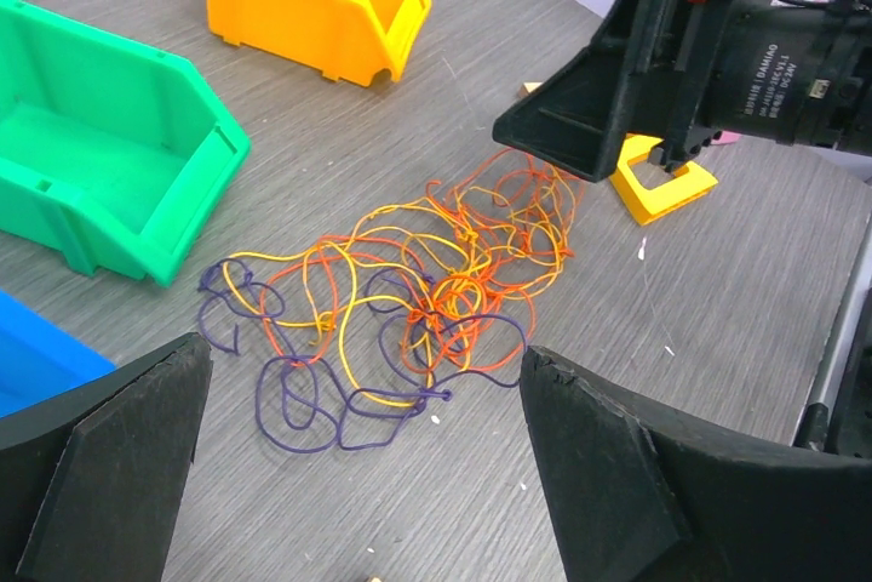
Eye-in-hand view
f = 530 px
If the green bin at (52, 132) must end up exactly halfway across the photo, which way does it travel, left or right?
right
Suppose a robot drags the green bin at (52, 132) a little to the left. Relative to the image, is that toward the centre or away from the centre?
away from the centre
